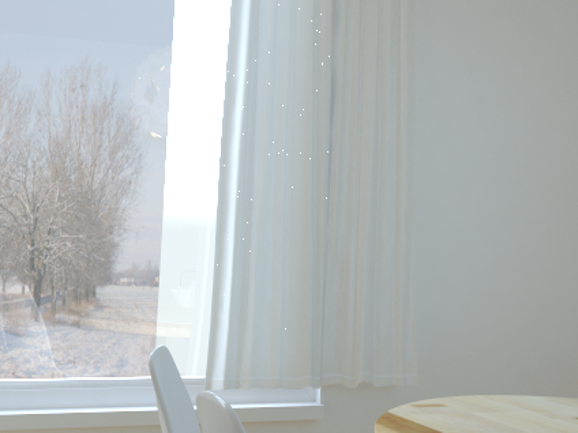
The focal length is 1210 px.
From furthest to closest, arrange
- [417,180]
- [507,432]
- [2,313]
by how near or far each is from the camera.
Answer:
1. [417,180]
2. [2,313]
3. [507,432]

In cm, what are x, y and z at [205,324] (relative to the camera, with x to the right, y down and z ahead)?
(-30, 39, 449)

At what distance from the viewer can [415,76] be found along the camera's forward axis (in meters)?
4.64

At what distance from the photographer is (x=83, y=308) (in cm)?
437

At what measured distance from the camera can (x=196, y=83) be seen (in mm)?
4484

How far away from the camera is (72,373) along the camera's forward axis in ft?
14.3

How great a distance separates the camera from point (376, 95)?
4.52 metres

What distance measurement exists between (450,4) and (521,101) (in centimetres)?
49

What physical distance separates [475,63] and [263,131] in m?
0.95

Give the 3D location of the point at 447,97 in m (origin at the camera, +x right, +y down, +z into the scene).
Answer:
(0.62, -0.46, 4.68)

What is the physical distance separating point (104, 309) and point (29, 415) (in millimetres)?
439

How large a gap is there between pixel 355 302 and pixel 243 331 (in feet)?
1.38

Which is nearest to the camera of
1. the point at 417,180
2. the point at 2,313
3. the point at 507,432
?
the point at 507,432

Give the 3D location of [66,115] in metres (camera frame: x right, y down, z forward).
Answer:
(-0.78, -0.36, 4.35)

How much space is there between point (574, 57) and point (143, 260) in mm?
1914

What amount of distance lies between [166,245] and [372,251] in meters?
0.74

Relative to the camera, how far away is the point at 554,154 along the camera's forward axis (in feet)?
15.8

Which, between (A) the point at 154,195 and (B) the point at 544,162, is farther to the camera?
(B) the point at 544,162

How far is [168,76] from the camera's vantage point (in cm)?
445

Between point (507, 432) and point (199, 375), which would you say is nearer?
point (507, 432)

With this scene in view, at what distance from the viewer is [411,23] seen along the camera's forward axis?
15.0ft

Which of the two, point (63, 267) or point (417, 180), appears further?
point (417, 180)

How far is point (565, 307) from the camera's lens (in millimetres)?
4833
